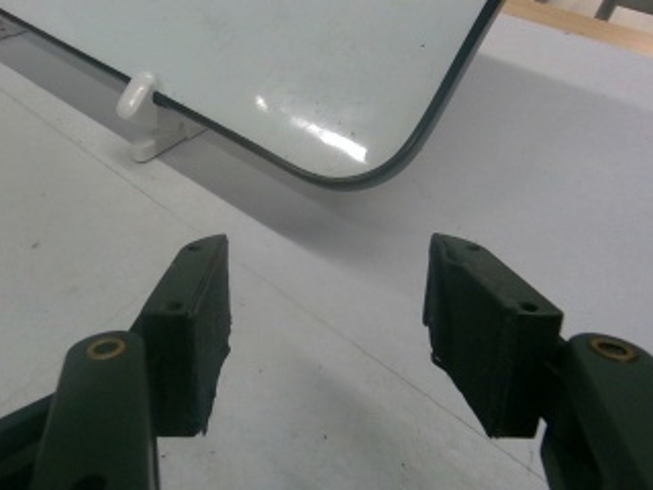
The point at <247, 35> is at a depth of 17 cm.
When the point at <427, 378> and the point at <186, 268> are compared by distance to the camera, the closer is the point at <186, 268>.
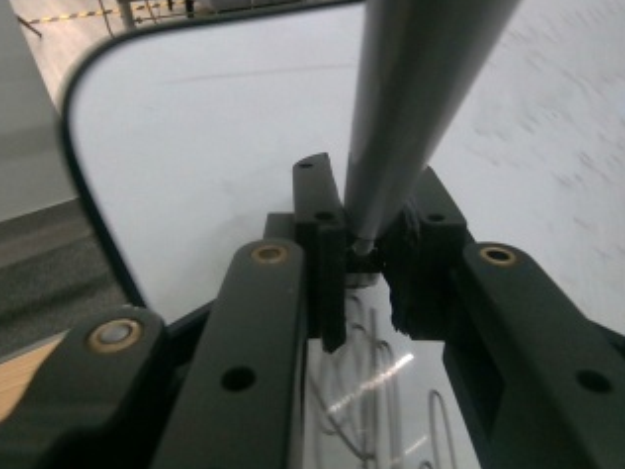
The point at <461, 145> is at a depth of 15 cm.
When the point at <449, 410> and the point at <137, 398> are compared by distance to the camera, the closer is the point at <137, 398>.
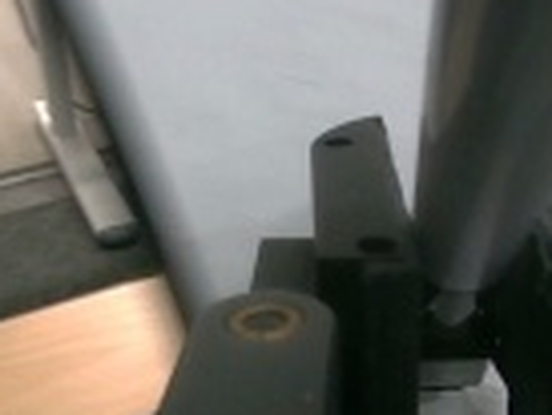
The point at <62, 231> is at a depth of 151 cm.
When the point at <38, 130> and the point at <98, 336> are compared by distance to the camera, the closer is the point at <98, 336>.
